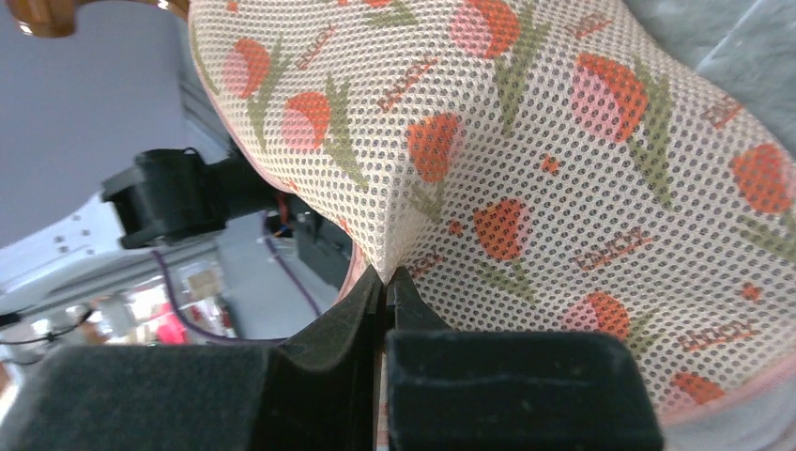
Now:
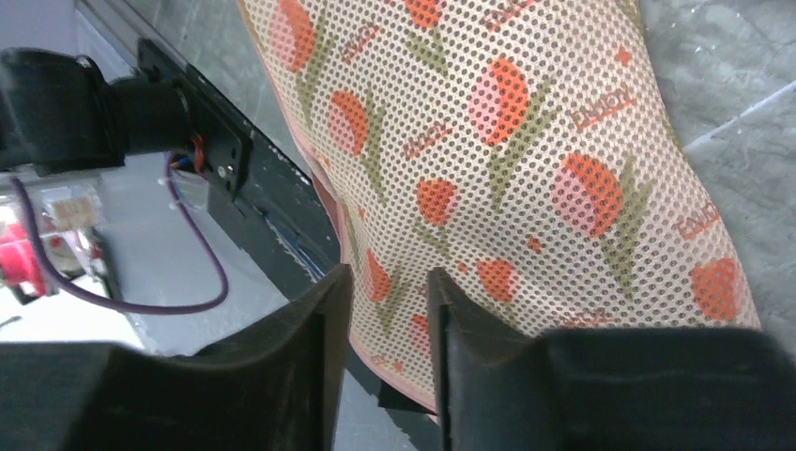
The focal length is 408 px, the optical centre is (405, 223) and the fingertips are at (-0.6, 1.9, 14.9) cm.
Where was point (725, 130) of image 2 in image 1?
[724, 46]
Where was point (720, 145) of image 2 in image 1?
[724, 62]
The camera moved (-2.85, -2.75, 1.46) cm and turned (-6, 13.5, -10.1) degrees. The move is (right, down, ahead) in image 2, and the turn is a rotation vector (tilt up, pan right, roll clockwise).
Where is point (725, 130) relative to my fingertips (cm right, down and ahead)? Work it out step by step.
In image 1: (724, 46)
Lens distortion: small
Without the rotation = (724, 46) rotated by (6, -13.5, 10.1) degrees = (626, 69)
Disparity in x = 626 − 725 = -99 px
Pixels from centre = 626 − 405 = 221 px
Depth = (focal length × move right − pixels from centre × move ahead) / disparity = (408 × (-2.85) − 221 × 1.46) / (-99) = (-1162.8 − 322.66) / (-99) = -1485.46 / (-99) = 15.0 cm
Right of the camera ≈ 11.9 cm
Down from the camera ≈ -3.5 cm
From the fingertips = (right, down, depth) − fingertips = (11.9, -3.5, 15.0) − (-0.6, 1.9, 14.9) = (12.5, -5.4, 0.1) cm
Between the fingers? no
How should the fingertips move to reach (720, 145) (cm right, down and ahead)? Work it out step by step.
In image 1: (724, 62)
Lens distortion: small
Without the rotation = (724, 62) rotated by (6, -13.5, 10.1) degrees = (623, 83)
Disparity in x = 623 − 720 = -97 px
Pixels from centre = 623 − 405 = 218 px
Depth = (focal length × move right − pixels from centre × move ahead) / disparity = (408 × (-2.85) − 218 × 1.46) / (-97) = (-1162.8 − 318.28) / (-97) = -1481.08 / (-97) = 15.3 cm
Right of the camera ≈ 12.0 cm
Down from the camera ≈ -3.0 cm
From the fingertips = (right, down, depth) − fingertips = (12.0, -3.0, 15.3) − (-0.6, 1.9, 14.9) = (12.6, -4.9, 0.4) cm
Between the fingers? no
